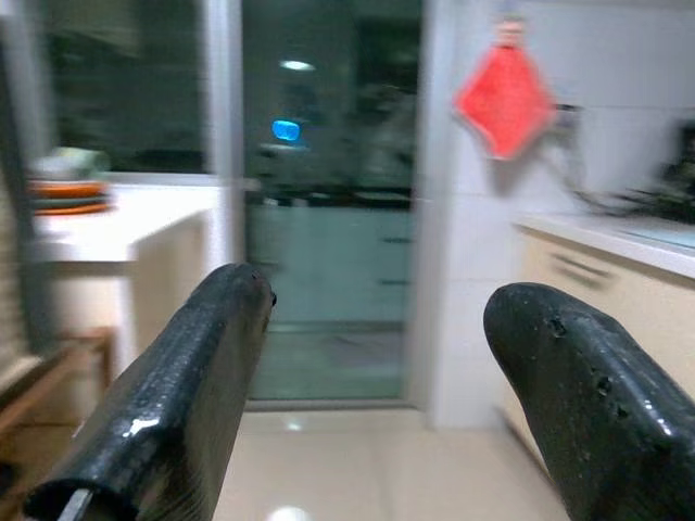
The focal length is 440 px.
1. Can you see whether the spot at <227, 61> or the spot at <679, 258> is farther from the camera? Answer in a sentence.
The spot at <227, 61> is the farther one.
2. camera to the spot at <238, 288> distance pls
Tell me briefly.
8.2 centimeters.
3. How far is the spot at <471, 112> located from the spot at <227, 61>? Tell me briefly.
Just about 65.0 centimeters.
